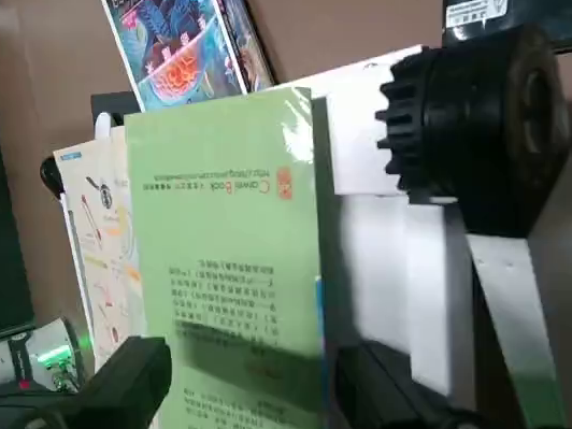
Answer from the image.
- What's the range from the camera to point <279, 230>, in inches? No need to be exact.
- It's about 6 in away.
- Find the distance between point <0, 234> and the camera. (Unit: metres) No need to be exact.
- 1.65 m from the camera.
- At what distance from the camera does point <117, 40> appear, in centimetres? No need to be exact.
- About 45 cm from the camera.
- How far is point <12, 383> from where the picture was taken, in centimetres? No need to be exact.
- I'd estimate 110 cm.
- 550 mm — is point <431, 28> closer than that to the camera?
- Yes
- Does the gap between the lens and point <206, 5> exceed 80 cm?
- No
